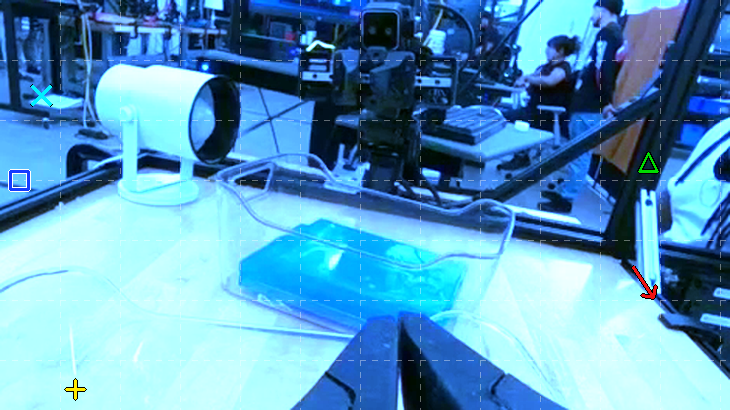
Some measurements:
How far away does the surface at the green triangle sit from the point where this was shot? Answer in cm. roughly 74.5 centimetres
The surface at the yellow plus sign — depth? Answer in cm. roughly 32.0 centimetres
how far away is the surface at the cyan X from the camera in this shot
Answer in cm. roughly 380.6 centimetres
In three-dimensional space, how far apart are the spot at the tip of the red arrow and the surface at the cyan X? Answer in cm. roughly 436.7 centimetres
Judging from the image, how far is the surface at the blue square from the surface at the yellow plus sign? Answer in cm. roughly 269.2 centimetres
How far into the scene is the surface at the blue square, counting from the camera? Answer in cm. roughly 249.2 centimetres
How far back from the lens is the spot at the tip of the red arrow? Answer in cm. roughly 65.8 centimetres
